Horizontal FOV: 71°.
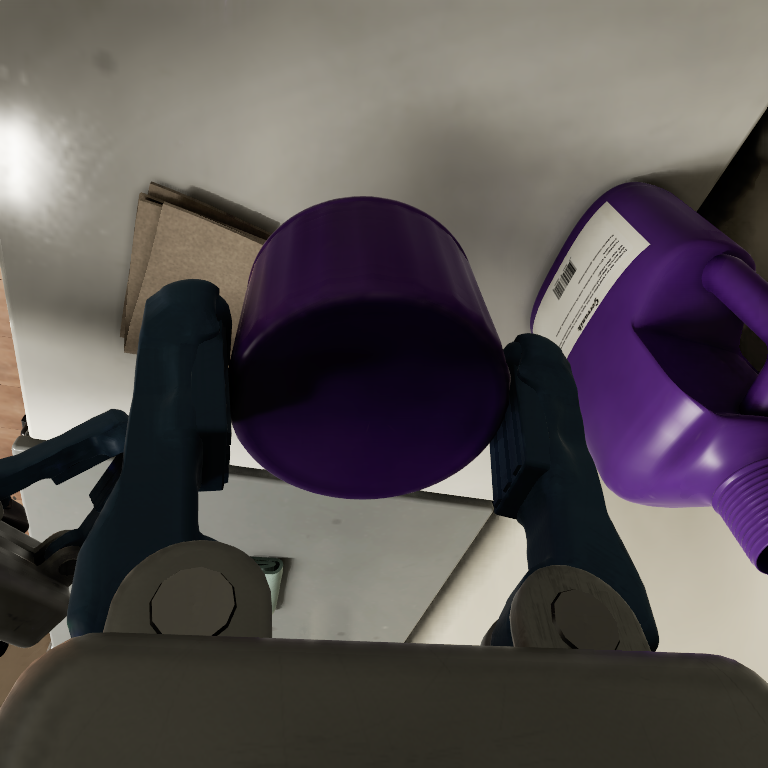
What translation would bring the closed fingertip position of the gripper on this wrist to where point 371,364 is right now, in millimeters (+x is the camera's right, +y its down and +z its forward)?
(2, 4, -24)

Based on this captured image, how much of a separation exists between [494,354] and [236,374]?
1.87 inches

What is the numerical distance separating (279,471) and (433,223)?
2.54 inches

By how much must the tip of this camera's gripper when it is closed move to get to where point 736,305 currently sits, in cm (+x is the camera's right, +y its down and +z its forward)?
(21.4, -3.9, 19.5)

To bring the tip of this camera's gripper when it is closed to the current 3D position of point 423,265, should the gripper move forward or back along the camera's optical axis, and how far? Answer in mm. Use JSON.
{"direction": "back", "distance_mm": 24}

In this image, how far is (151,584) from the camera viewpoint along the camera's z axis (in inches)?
2.44

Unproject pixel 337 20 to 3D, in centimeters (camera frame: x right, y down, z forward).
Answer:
(-3.0, -23.5, 34.6)

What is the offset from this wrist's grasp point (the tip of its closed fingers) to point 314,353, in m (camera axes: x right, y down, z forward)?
(-0.008, 0.002, -0.027)

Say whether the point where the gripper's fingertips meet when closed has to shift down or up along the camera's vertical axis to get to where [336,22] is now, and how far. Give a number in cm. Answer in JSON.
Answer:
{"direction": "up", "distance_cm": 22.7}

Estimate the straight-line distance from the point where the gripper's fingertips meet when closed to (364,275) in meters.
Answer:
0.033

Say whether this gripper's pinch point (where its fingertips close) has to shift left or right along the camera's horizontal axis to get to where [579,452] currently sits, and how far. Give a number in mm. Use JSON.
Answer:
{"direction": "right", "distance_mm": 41}

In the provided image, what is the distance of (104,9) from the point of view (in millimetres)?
334

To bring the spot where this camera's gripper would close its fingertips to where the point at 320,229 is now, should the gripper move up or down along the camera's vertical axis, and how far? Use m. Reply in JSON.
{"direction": "up", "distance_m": 0.023}

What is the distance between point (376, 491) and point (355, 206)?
63mm

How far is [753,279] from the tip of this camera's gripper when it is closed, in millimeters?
300

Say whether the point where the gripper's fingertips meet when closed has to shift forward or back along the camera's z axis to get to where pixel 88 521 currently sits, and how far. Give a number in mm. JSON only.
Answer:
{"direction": "forward", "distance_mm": 138}

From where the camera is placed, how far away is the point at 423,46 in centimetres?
35.8

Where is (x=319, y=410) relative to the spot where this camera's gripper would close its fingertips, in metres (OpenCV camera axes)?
(-0.008, 0.013, -0.018)

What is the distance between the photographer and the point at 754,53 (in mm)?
375

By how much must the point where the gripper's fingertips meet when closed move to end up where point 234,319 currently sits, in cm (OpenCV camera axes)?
(-12.5, -4.8, 34.0)
